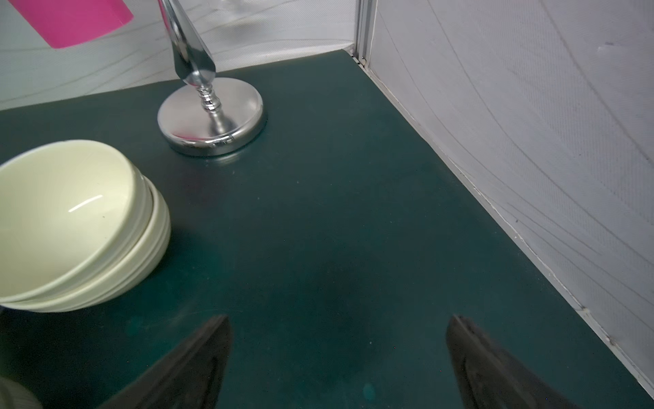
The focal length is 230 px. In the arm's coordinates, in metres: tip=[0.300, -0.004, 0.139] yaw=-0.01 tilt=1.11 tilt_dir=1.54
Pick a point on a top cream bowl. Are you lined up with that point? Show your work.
Top cream bowl: at (76, 198)
Going straight down, the gripper lands at: (326, 361)
Offset right in the picture ~ -0.226 m
Offset up in the picture ~ 0.107 m
Picture right, in the arm's axes = (cos(yaw), sin(yaw)) = (cos(-0.01), sin(-0.01)) = (1.000, -0.010)
Picture up, in the arm's axes = (-sin(yaw), cos(yaw)) = (0.010, 1.000)
Move = offset right * picture right + offset up * picture up = -0.226 * (1.000, -0.010) + 0.107 * (0.010, 1.000) = (-0.225, 0.109) m
New position = tip + move = (0.300, -0.004) + (-0.225, 0.109) = (0.075, 0.105) m
Distance to move = sqrt((-0.225)**2 + 0.109**2) = 0.250 m
Lined up (within 0.02 m)? 0.250 >= 0.02, so no
